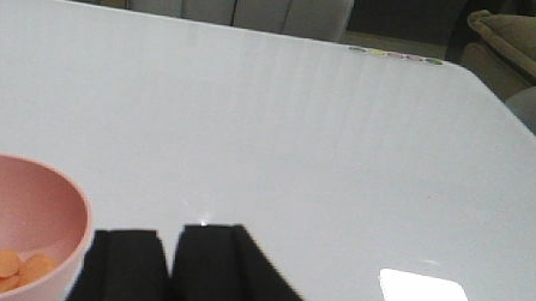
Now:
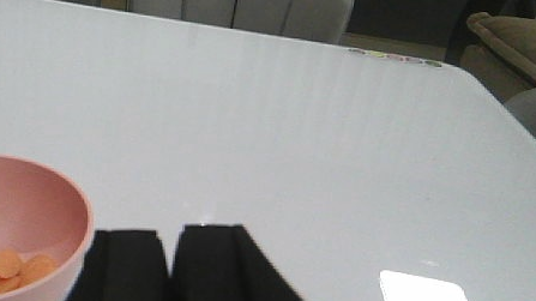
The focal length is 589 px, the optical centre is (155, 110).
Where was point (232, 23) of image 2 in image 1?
[232, 21]
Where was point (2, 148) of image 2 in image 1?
[2, 146]
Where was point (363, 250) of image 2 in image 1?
[364, 248]
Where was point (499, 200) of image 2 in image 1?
[500, 199]
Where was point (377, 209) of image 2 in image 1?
[377, 207]
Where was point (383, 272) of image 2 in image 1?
[383, 271]
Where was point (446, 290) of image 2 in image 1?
[447, 289]
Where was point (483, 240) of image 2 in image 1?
[484, 239]
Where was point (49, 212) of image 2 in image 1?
[48, 211]
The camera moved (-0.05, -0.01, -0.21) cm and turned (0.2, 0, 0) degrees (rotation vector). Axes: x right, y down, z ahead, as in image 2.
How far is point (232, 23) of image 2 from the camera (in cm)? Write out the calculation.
Same point in image 1: (232, 21)
Lens distortion: small
With the camera's turn undone = (232, 21) rotated by (-0.2, 0, 0) degrees = (232, 23)
Shift in x = 232 − 232 = 0 px, too small to triangulate
Depth by eye ≈ 132.4 cm
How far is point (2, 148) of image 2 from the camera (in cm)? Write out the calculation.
Same point in image 1: (2, 146)
Lens distortion: small
With the camera's turn undone = (2, 146) rotated by (-0.2, 0, 0) degrees = (2, 148)
Shift in x = 2 − 2 = 0 px, too small to triangulate
Depth by eye ≈ 50.8 cm
